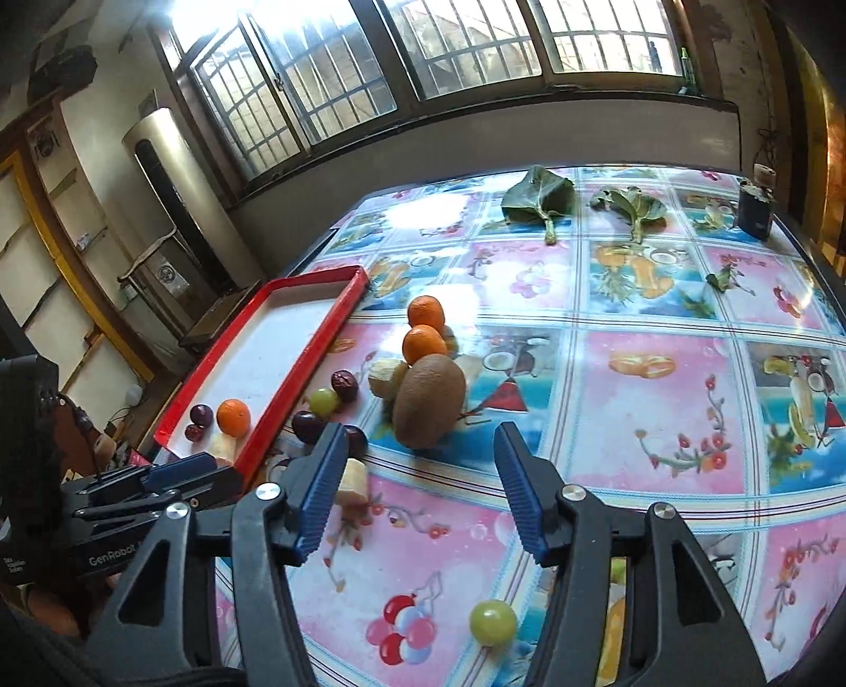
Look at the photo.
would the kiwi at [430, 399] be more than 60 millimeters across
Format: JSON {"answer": false}
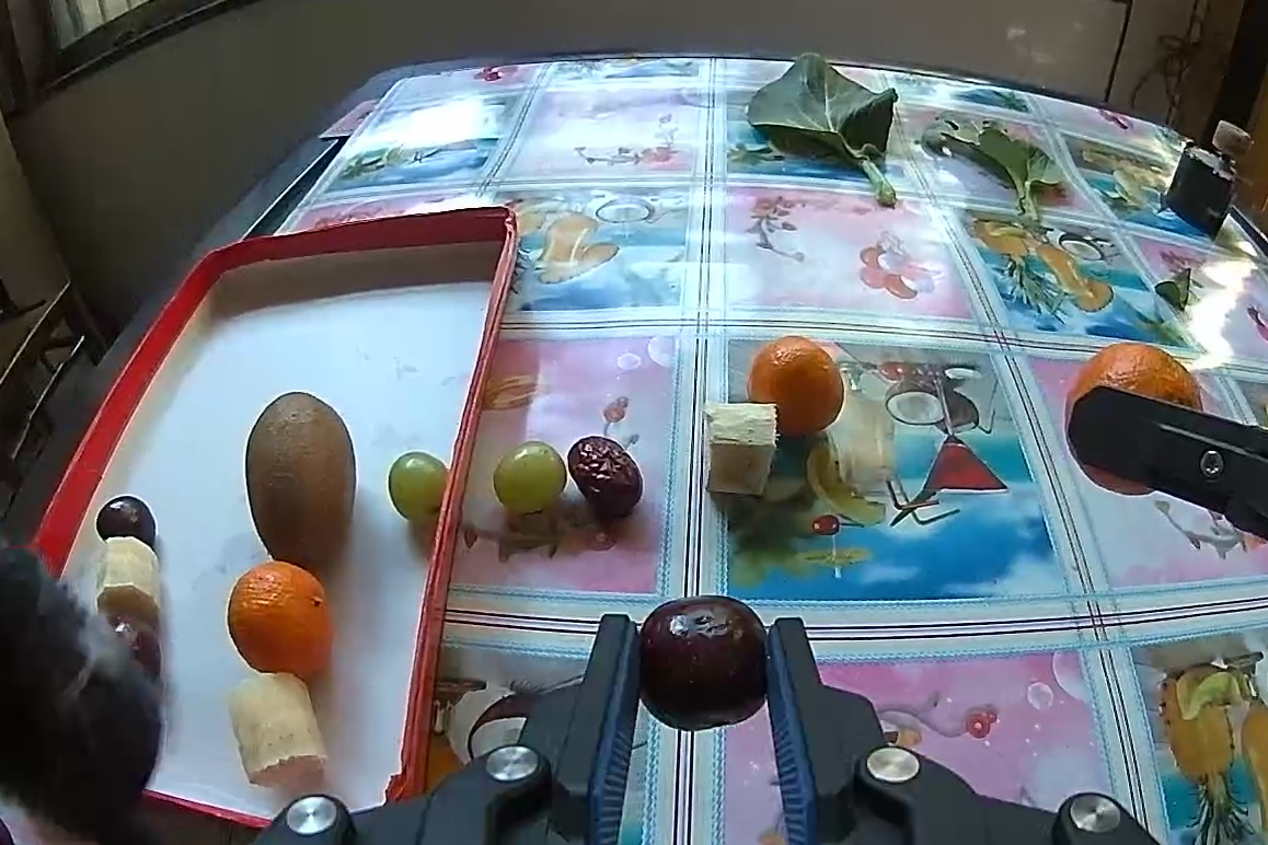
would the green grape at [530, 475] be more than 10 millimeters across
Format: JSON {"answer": true}
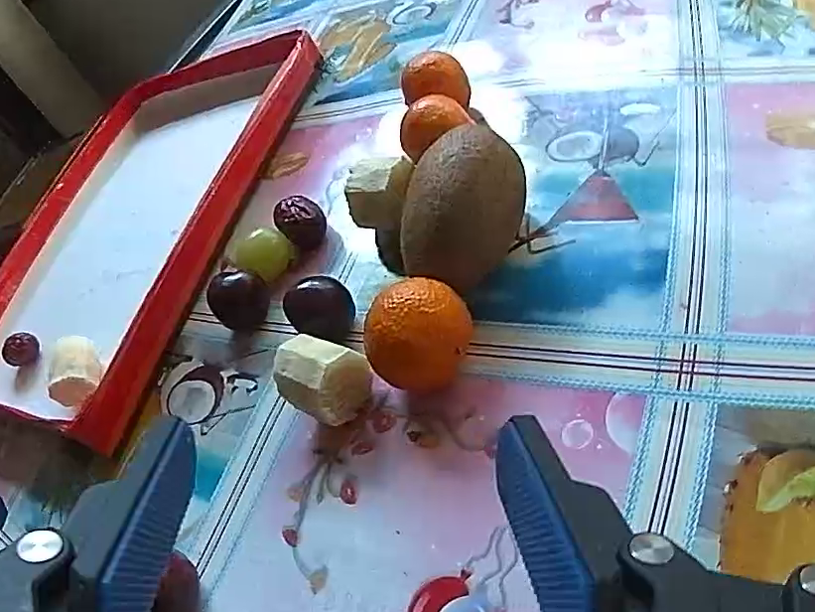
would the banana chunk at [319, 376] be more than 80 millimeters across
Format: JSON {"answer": false}
